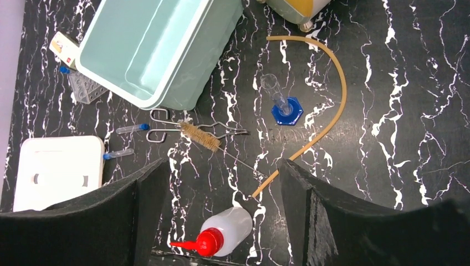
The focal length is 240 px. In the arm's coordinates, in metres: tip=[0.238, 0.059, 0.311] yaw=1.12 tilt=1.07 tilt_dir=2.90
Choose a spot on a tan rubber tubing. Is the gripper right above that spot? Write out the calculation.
Tan rubber tubing: at (271, 38)
Going straight down, the gripper lands at: (289, 168)
Error right in the picture ≈ -0.021 m
Error up in the picture ≈ 0.250 m
Picture right, in the arm's axes = (cos(yaw), sin(yaw)) = (cos(1.12), sin(1.12)) = (0.436, 0.900)
Picture up, in the arm's axes = (-sin(yaw), cos(yaw)) = (-0.900, 0.436)
Move = error right × picture right + error up × picture up = -0.021 × (0.436, 0.900) + 0.250 × (-0.900, 0.436) = (-0.234, 0.090) m
Goal = tip + move = (0.238, 0.059) + (-0.234, 0.090) = (0.004, 0.149) m
Length of the move = √((-0.234)² + 0.090²) = 0.251 m
Lined up (within 0.02 m)? 0.251 ≥ 0.02, so no
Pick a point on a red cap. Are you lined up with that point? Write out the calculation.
Red cap: at (208, 244)
Going straight down, the gripper lands at: (289, 168)
Error right in the picture ≈ -0.089 m
Error up in the picture ≈ -0.098 m
Picture right, in the arm's axes = (cos(yaw), sin(yaw)) = (cos(1.12), sin(1.12)) = (0.436, 0.900)
Picture up, in the arm's axes = (-sin(yaw), cos(yaw)) = (-0.900, 0.436)
Move = error right × picture right + error up × picture up = -0.089 × (0.436, 0.900) + (-0.098) × (-0.900, 0.436) = (0.049, -0.123) m
Goal = tip + move = (0.238, 0.059) + (0.049, -0.123) = (0.287, -0.064) m
Length of the move = √(0.049² + (-0.123)²) = 0.132 m
Lined up (within 0.02 m)? 0.132 ≥ 0.02, so no
